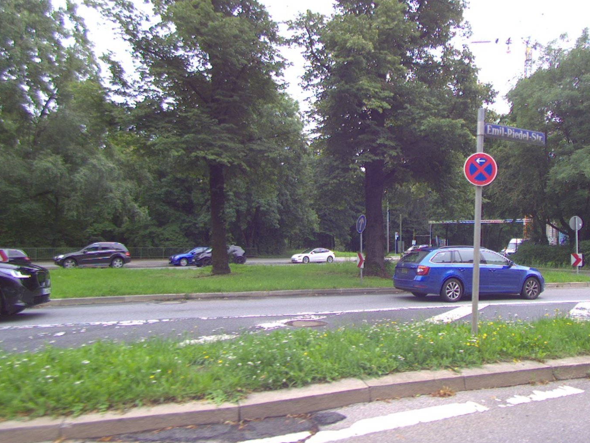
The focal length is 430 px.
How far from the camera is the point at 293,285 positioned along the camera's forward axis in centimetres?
1335

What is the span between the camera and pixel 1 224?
36.0 metres

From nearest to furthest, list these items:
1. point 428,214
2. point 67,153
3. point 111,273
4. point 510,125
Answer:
1. point 510,125
2. point 111,273
3. point 67,153
4. point 428,214

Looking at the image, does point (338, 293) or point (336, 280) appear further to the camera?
point (336, 280)

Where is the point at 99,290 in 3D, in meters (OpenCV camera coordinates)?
(-5.26, 1.81, 11.98)

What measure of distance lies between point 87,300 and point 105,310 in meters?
2.53

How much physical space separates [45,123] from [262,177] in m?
27.2

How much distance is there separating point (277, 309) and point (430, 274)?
4.16m

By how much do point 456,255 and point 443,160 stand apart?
6258 mm

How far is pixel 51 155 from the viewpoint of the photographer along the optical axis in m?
34.3

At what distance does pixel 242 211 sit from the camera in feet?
154

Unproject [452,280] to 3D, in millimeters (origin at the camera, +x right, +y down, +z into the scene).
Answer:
(4193, 1518, 10966)

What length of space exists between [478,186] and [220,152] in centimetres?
1382

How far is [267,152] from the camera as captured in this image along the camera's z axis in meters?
16.5

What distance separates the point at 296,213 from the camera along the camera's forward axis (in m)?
46.0

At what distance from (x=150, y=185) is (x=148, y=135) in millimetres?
29491

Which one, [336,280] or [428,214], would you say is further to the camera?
[428,214]

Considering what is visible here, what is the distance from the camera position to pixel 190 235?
1771 inches

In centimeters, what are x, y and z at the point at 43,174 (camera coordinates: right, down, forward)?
(-1859, -330, 3360)

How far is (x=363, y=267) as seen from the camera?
57.3 ft

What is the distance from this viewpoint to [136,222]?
44829 mm

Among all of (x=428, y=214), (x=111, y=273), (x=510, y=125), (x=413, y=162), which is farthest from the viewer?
(x=428, y=214)
